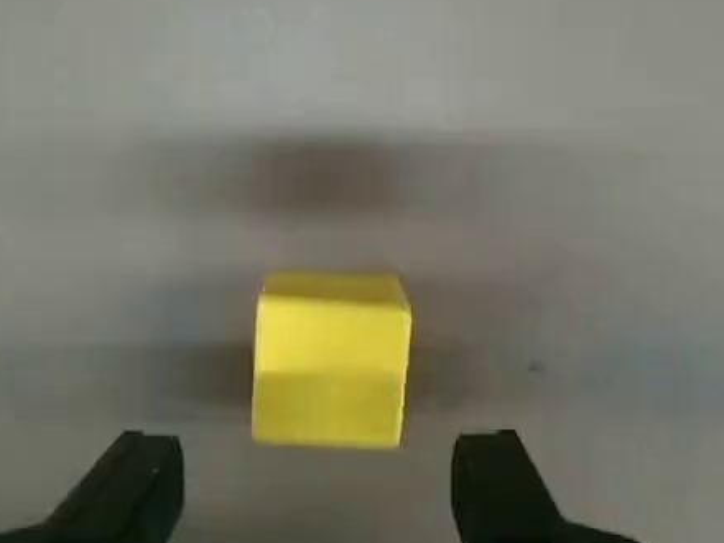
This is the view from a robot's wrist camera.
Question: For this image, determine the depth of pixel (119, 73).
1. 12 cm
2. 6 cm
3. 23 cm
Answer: 3

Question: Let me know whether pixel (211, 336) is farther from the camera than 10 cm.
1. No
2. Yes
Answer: 2

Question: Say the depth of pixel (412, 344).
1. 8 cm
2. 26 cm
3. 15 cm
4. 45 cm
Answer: 2

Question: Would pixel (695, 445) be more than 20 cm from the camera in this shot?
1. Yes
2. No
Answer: 1

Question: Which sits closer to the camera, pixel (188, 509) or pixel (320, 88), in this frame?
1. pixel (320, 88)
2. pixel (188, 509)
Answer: 1

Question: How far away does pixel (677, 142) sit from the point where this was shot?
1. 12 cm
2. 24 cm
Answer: 2

